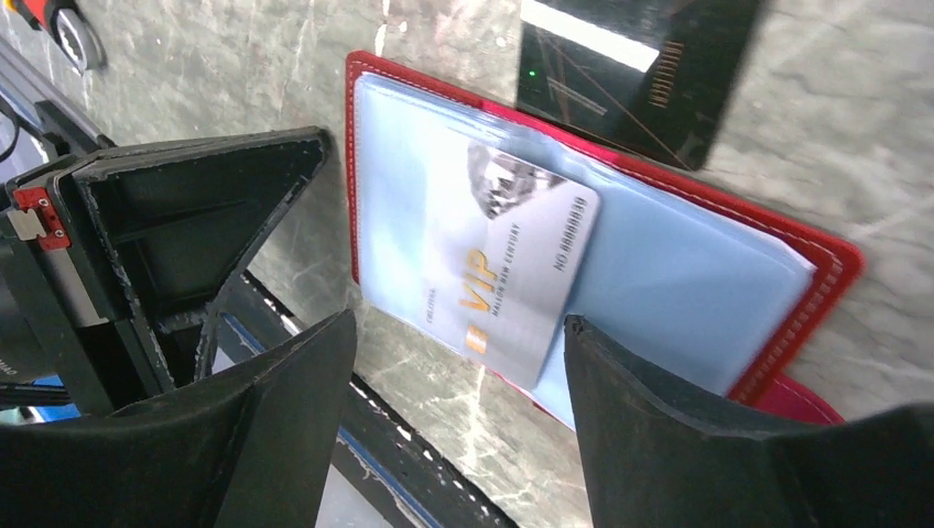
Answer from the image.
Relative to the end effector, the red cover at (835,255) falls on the right.
